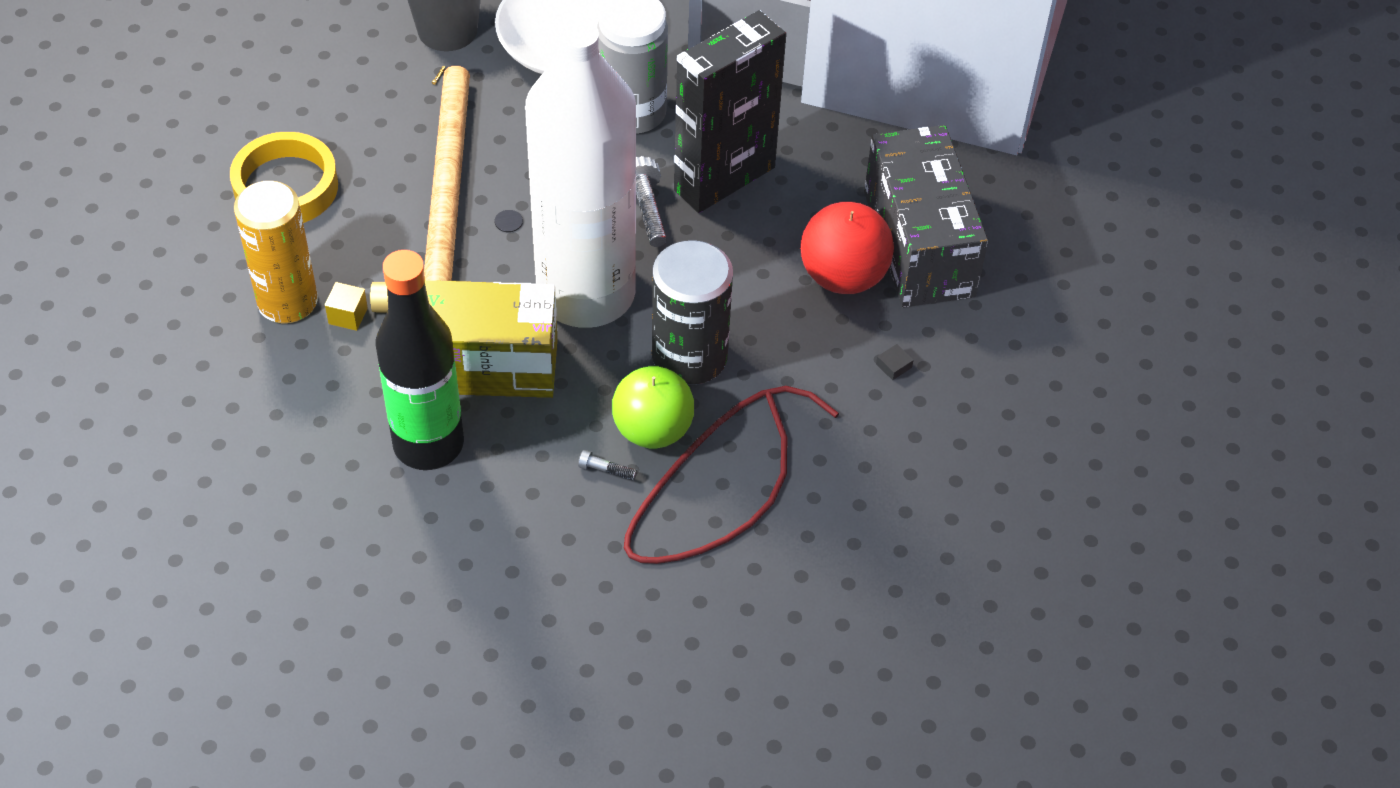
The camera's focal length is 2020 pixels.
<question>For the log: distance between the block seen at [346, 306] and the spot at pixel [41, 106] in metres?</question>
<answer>roughly 0.41 m</answer>
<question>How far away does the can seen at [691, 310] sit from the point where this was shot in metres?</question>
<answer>That's 1.65 m.</answer>
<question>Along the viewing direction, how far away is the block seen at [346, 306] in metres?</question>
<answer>Its depth is about 1.74 m.</answer>
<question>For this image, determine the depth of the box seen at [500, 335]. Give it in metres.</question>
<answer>1.67 m from the camera.</answer>
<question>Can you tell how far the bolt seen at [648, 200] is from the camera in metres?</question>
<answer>Somewhere near 1.83 m.</answer>
